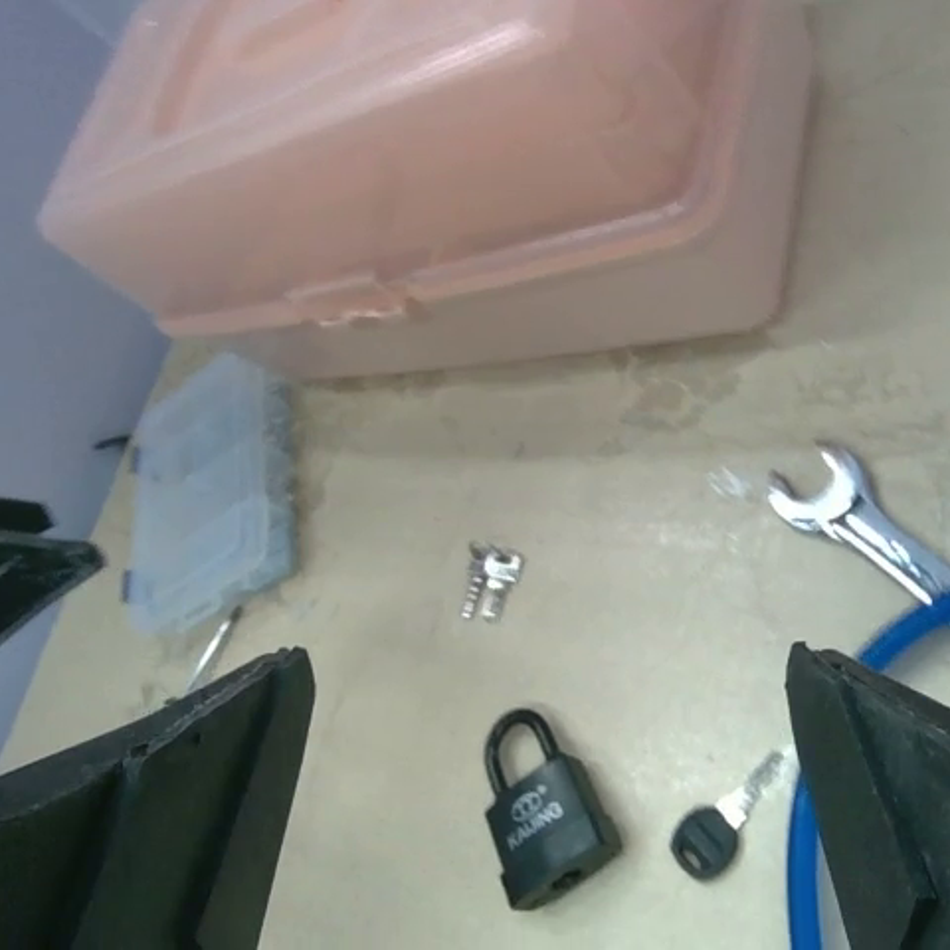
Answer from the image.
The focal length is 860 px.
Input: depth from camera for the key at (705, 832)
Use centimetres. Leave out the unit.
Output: 36.7
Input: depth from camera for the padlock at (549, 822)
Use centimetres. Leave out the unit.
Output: 38.7
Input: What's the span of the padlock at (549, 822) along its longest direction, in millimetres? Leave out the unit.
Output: 90
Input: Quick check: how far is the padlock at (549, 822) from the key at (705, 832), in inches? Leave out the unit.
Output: 2.8
